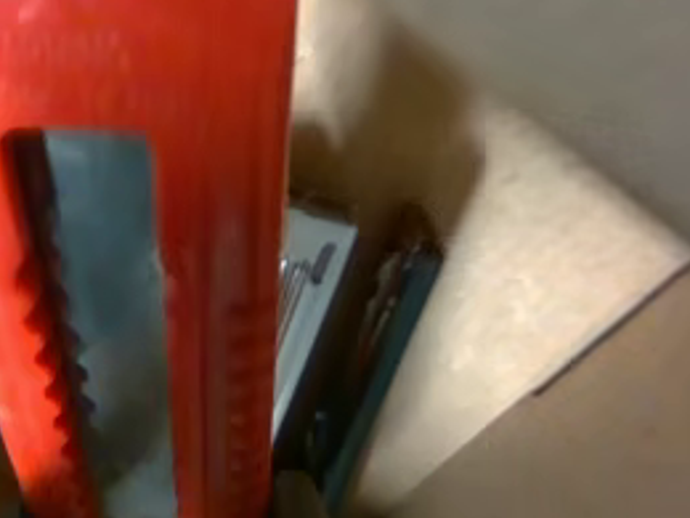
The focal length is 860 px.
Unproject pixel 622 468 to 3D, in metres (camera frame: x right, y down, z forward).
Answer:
(0.043, 0.034, 0.154)

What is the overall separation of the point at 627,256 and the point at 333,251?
54 millimetres

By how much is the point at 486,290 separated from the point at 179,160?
0.124 metres

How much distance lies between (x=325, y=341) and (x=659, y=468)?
5.8cm

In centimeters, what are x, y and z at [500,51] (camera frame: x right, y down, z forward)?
(2.4, -3.4, 15.0)

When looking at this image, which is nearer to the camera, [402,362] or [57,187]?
[57,187]

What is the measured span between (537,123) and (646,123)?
17mm

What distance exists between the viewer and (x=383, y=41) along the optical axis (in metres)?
0.148

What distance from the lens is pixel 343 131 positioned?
6.09 inches

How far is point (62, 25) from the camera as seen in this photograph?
46 mm

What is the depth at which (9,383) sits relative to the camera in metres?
0.063

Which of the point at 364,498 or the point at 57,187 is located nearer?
the point at 57,187

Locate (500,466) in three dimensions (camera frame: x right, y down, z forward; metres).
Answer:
(0.028, 0.039, 0.176)

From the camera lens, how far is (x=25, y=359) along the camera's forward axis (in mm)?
61

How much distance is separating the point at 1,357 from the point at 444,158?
10.9 cm

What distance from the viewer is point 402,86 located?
15.2cm

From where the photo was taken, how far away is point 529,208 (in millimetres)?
164

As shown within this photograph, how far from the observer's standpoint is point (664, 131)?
0.158 m

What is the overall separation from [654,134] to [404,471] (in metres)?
0.082

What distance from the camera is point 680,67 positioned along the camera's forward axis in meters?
0.153
